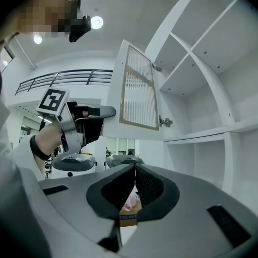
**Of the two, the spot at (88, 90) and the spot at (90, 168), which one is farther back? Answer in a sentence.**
I think the spot at (88, 90).

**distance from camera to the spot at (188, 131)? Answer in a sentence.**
Its depth is about 39.9 cm.

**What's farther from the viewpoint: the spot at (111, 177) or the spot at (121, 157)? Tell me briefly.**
Farther: the spot at (121, 157)

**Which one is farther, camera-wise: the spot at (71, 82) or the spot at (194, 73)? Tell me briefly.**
Farther: the spot at (71, 82)

